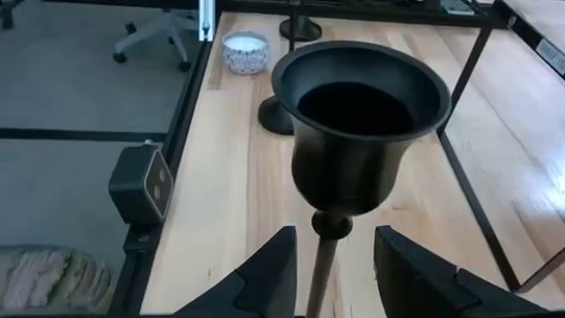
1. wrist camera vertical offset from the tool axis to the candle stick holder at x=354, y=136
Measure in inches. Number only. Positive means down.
-1.7
